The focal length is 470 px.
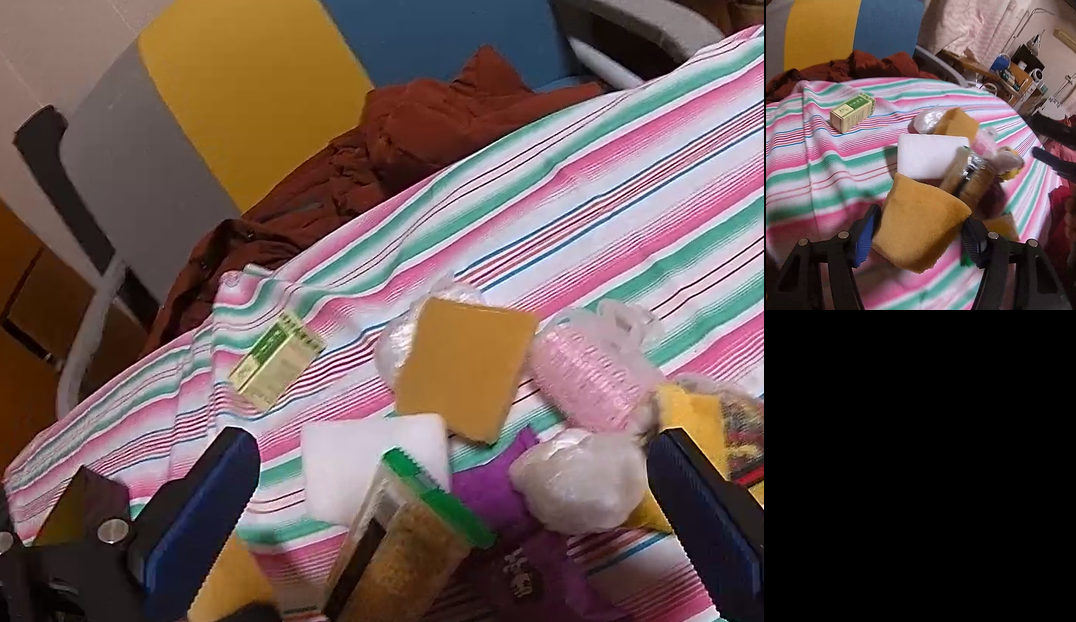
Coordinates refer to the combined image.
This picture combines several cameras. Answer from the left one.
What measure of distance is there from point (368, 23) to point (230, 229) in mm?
437

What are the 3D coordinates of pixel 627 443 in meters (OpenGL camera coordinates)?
(0.079, -0.045, -0.133)

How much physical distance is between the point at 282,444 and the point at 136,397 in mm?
279

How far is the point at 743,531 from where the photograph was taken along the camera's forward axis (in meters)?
0.06

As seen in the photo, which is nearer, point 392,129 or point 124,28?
point 392,129

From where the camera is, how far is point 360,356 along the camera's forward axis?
0.32m

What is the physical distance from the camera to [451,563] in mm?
152

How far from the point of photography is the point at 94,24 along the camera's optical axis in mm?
869

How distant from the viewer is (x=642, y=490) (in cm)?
12.7

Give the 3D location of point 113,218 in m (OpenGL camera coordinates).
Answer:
(-0.669, 0.215, -0.998)

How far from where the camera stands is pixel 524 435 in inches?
7.88

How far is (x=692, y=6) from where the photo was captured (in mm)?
530

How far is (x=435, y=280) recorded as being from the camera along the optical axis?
318mm

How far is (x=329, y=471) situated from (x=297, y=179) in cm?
69.4

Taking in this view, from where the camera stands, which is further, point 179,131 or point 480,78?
point 179,131

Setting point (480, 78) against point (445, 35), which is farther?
point (445, 35)

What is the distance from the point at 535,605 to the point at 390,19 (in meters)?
0.85
